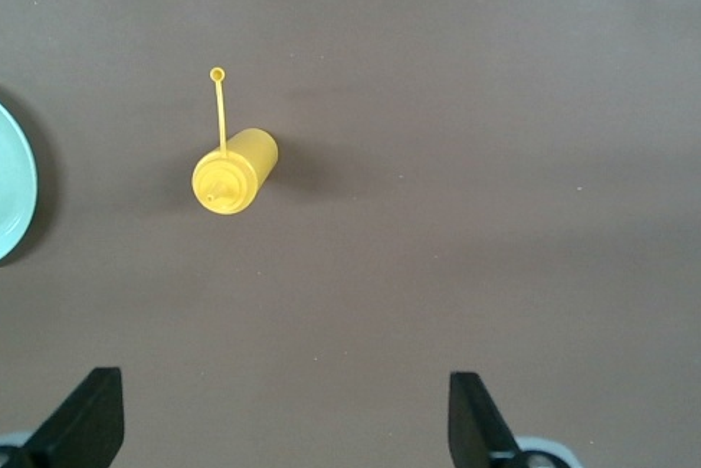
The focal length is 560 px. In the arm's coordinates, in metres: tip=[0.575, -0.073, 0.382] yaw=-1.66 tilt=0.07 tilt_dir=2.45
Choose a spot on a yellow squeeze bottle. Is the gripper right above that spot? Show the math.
Yellow squeeze bottle: pixel (229, 177)
Spot straight below the gripper: (327, 174)
Gap right in the picture ~ -0.063 m
Gap up in the picture ~ 0.022 m
Picture right, in the arm's axes = (cos(yaw), sin(yaw)) = (cos(-1.66), sin(-1.66)) = (-0.089, -0.996)
Picture up, in the arm's axes = (-sin(yaw), cos(yaw)) = (0.996, -0.089)
Move = gap right * picture right + gap up * picture up = -0.063 * (-0.089, -0.996) + 0.022 * (0.996, -0.089) = (0.028, 0.061) m
New position = tip + move = (0.575, -0.073) + (0.028, 0.061) = (0.603, -0.012) m
Length of the move = sqrt(0.028**2 + 0.061**2) = 0.067 m
Lined up (within 0.02 m)? 0.067 >= 0.02, so no
